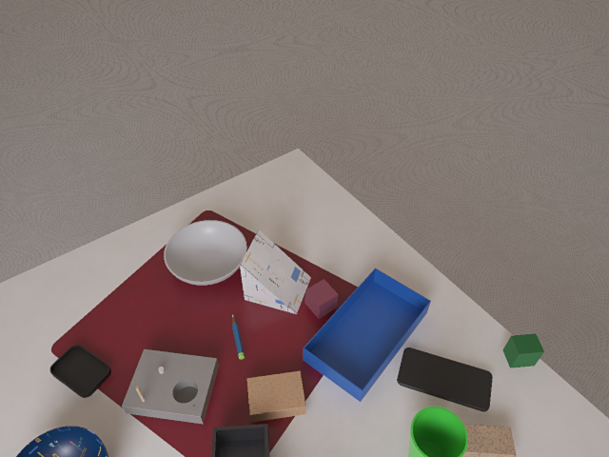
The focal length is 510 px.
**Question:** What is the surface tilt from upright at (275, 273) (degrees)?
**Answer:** approximately 45 degrees

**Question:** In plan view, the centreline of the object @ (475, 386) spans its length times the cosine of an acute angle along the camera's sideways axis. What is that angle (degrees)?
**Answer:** approximately 19 degrees

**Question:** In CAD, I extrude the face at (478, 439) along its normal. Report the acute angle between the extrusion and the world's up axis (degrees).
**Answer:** approximately 0 degrees

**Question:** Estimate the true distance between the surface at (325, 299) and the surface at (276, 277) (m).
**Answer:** approximately 0.10 m

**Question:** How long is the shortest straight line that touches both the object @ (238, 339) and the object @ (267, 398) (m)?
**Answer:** approximately 0.05 m

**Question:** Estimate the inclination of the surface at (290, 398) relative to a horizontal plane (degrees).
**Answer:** approximately 0 degrees

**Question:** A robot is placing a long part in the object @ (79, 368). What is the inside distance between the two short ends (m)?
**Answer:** approximately 0.09 m

